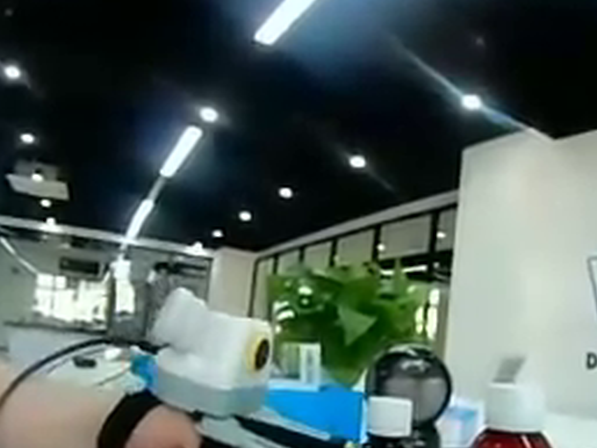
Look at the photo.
### Could you estimate how far the spot at (214,112) is from the camera? No need to be exact.
Roughly 14ft

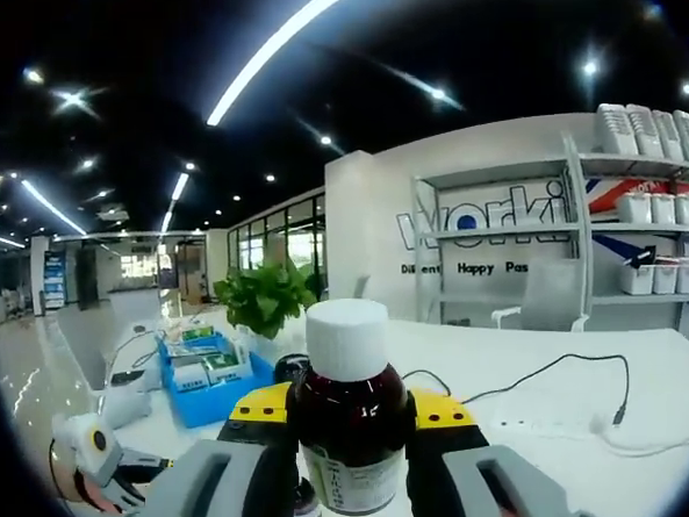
### Could you estimate how far the spot at (516,342) is from the camera? No need to be exact.
Roughly 2ft

